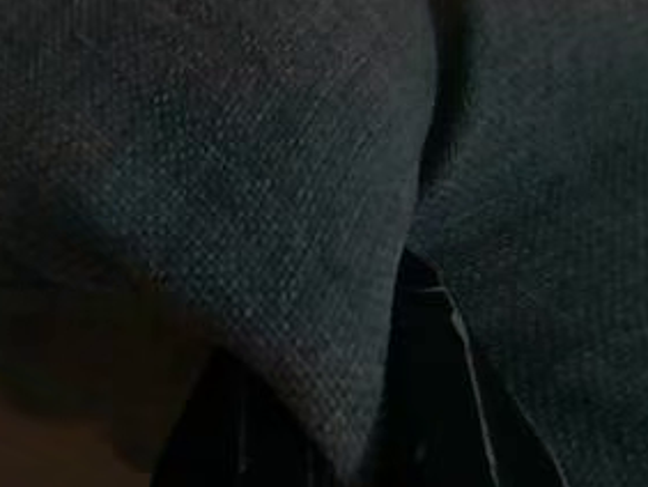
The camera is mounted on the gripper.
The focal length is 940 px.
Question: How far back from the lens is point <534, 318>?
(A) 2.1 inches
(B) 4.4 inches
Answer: (B) 4.4 inches

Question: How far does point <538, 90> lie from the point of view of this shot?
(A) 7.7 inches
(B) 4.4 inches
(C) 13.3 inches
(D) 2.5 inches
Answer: (B) 4.4 inches

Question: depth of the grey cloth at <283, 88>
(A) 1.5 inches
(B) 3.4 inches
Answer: (B) 3.4 inches

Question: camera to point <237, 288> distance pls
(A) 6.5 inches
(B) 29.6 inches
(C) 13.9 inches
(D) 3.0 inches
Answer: (D) 3.0 inches

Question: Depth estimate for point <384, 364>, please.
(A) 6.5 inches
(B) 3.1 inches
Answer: (B) 3.1 inches

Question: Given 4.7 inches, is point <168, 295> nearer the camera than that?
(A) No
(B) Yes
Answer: (B) Yes

